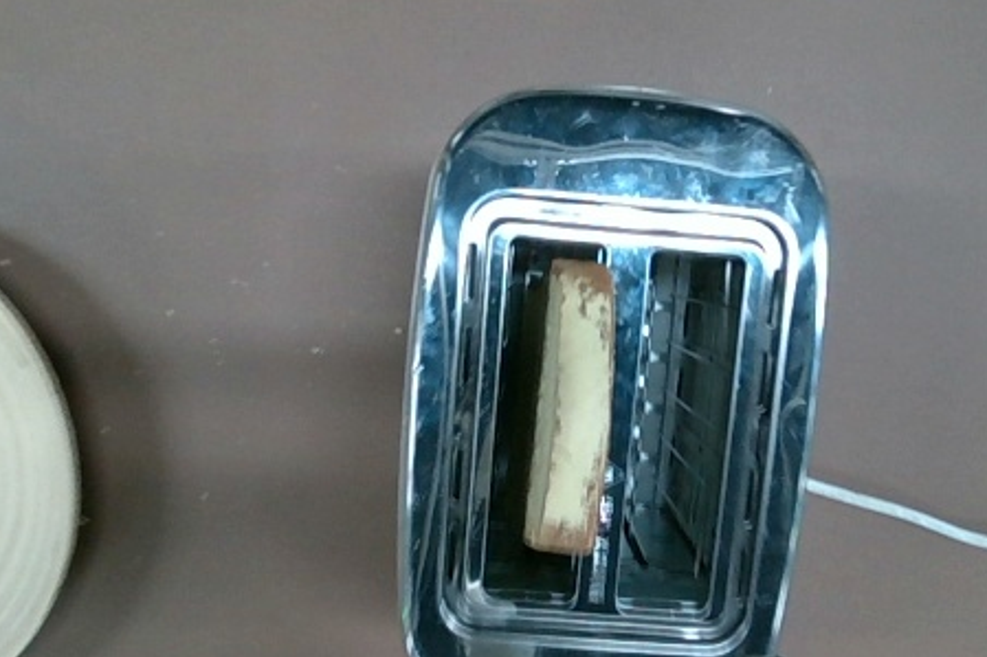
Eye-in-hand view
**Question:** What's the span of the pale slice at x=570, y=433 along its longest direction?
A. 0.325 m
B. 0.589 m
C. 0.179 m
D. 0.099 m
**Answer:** D.

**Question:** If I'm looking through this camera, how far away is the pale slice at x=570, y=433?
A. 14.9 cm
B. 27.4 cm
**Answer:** B.

